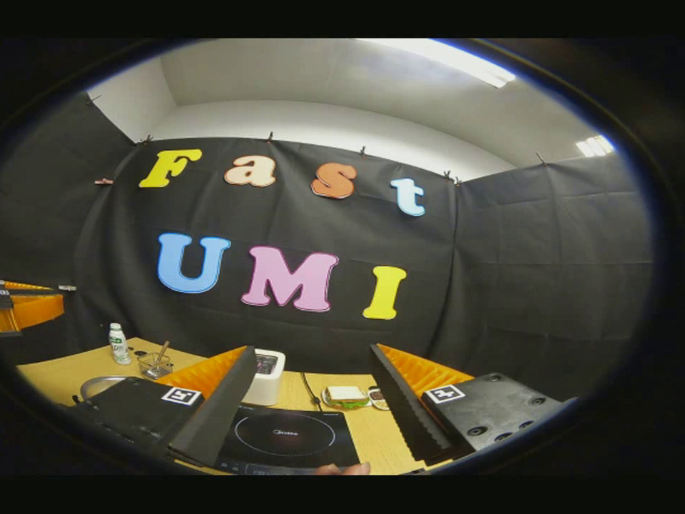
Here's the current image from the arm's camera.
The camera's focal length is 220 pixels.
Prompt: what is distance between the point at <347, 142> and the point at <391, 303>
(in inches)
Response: Roughly 37.2 in.

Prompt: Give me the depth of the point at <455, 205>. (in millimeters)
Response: Roughly 1061 mm.

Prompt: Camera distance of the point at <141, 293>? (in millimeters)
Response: Roughly 637 mm.

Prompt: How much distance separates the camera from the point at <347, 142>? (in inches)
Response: Roughly 39.5 in.

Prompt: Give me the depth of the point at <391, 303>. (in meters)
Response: Roughly 0.902 m.

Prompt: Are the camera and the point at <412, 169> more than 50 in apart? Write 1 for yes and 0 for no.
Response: 0

